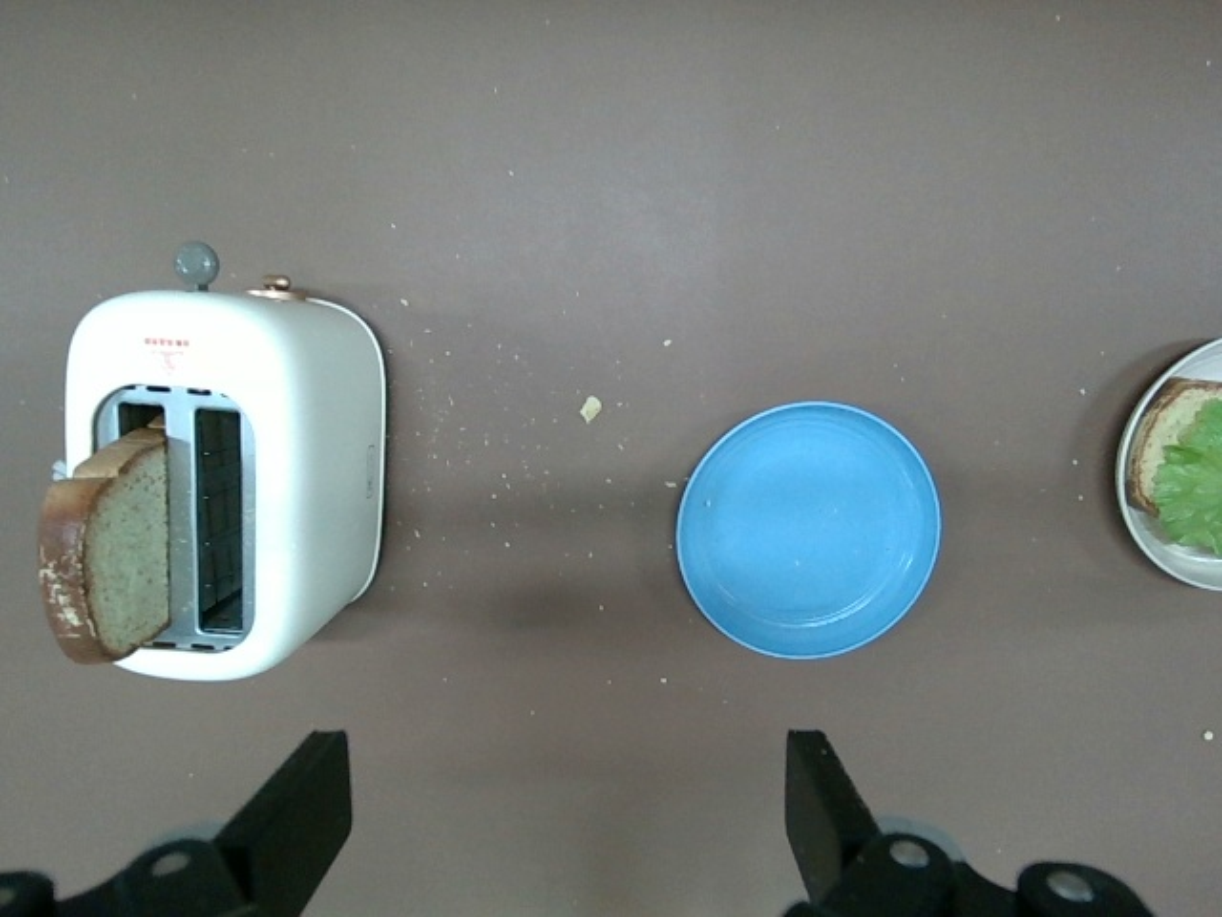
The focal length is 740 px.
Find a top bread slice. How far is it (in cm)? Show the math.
Pixel: (104, 533)
Edge pixels: (101, 450), (106, 662)
Size in the image = sqrt((106 - 101)**2 + (662 - 450)**2) = 212 px
Real size ~ 10.5 cm
Depth = focal length * real size / size in the image = 740 * 10.5 / 212 = 36.7 cm
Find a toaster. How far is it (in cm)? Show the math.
Pixel: (264, 381)
Edge pixels: (225, 293), (225, 679)
Size in the image = 679 - 293 = 386 px
Real size ~ 21.7 cm
Depth = focal length * real size / size in the image = 740 * 21.7 / 386 = 41.6 cm
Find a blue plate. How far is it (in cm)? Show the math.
Pixel: (808, 535)
Edge pixels: (714, 625), (902, 437)
Size in the image = sqrt((902 - 714)**2 + (625 - 437)**2) = 266 px
Real size ~ 19.8 cm
Depth = focal length * real size / size in the image = 740 * 19.8 / 266 = 55.1 cm
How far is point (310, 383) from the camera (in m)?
0.419
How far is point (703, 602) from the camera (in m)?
0.561
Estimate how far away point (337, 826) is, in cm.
14.4
